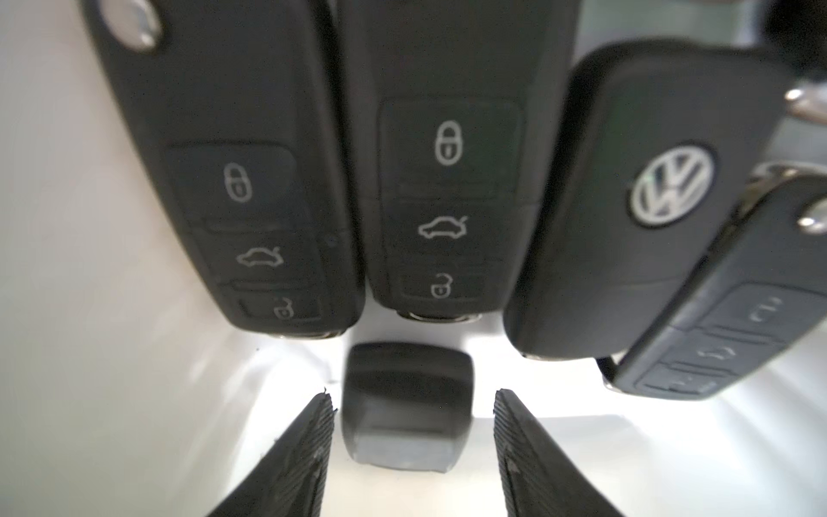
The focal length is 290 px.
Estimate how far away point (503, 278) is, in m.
0.056
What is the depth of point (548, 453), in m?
0.067
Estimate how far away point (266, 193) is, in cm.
4.5
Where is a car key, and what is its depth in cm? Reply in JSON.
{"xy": [676, 108], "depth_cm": 4.0}
